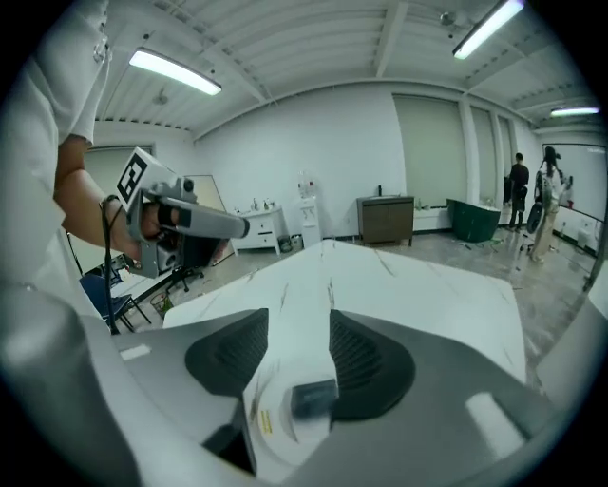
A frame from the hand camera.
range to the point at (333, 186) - 2.48 m.
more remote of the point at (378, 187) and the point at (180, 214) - The point at (378, 187).
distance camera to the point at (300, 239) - 2.79 m.
